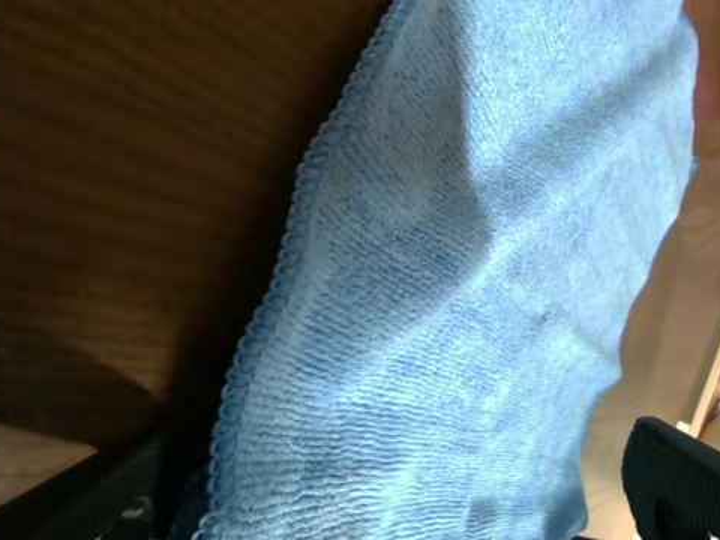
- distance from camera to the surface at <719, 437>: 101.3 cm
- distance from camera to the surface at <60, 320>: 8.1 cm
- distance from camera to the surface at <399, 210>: 12.3 cm
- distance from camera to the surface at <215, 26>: 8.4 cm
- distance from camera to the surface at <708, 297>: 62.2 cm
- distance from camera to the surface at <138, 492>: 8.9 cm
